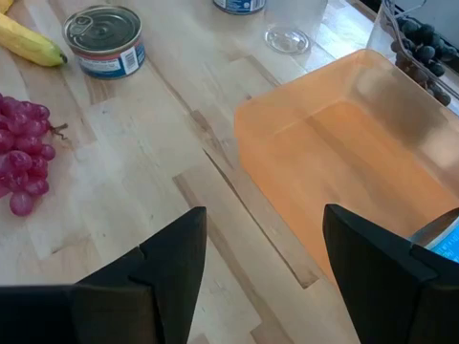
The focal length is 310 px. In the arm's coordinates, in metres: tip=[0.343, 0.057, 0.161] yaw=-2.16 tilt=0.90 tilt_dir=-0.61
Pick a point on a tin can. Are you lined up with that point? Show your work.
Tin can: at (102, 29)
Going straight down, the gripper lands at: (251, 299)
Error right in the picture ≈ -0.168 m
Error up in the picture ≈ 0.278 m
Picture right, in the arm's axes = (cos(yaw), sin(yaw)) = (cos(-2.16), sin(-2.16)) = (-0.556, -0.831)
Picture up, in the arm's axes = (-sin(yaw), cos(yaw)) = (0.831, -0.556)
Move = error right · picture right + error up · picture up = -0.168 · (-0.556, -0.831) + 0.278 · (0.831, -0.556) = (0.324, -0.015) m
Goal = tip + move = (0.343, 0.057) + (0.324, -0.015) = (0.667, 0.042) m
Length of the move = √(0.324² + (-0.015)²) = 0.324 m
Lined up (within 0.02 m)? 0.324 ≥ 0.02, so no
